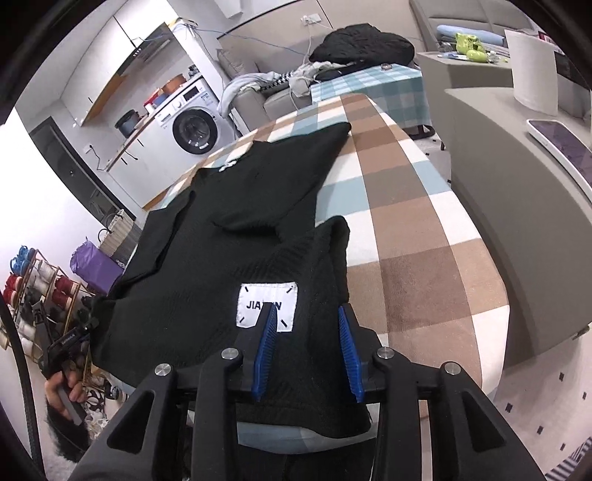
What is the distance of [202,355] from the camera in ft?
0.59

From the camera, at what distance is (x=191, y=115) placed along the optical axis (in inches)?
65.69

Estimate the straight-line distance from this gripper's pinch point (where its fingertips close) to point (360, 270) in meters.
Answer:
0.07

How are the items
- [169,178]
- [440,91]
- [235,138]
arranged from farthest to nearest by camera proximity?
1. [169,178]
2. [235,138]
3. [440,91]

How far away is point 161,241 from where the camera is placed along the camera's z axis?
37.7cm

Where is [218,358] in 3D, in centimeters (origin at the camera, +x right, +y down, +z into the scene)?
(-3.3, 3.9, 7.3)

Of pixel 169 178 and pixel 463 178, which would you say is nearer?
pixel 463 178

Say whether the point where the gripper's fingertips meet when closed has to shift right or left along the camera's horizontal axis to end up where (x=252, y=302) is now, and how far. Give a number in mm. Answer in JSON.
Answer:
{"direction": "left", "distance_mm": 48}

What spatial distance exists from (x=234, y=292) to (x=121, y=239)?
176.4 centimetres

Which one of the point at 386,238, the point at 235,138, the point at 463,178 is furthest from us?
the point at 235,138

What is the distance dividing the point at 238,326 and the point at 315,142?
296 mm

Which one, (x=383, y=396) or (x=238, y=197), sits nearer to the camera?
(x=383, y=396)

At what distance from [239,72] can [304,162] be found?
2064 mm

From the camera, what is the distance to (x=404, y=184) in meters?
0.22

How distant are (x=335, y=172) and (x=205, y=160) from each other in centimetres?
58.4

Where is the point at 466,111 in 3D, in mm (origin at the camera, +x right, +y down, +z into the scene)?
(220, -197, 204)

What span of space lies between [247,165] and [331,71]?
1434 millimetres

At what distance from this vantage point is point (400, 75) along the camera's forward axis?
2.629 feet

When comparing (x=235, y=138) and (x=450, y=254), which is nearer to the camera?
(x=450, y=254)

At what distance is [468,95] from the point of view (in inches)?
7.95

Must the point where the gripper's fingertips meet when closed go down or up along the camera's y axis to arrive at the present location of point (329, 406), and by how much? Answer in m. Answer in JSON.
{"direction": "down", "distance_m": 0.050}

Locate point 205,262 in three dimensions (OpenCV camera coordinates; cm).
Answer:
(-13.0, 1.1, 27.2)

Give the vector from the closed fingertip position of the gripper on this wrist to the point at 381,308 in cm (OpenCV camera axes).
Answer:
(5.3, 0.2, 2.5)

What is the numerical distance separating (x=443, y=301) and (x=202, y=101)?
236.3 cm

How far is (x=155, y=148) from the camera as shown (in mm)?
2061

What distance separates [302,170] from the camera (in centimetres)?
29.8

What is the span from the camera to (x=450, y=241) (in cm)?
15.9
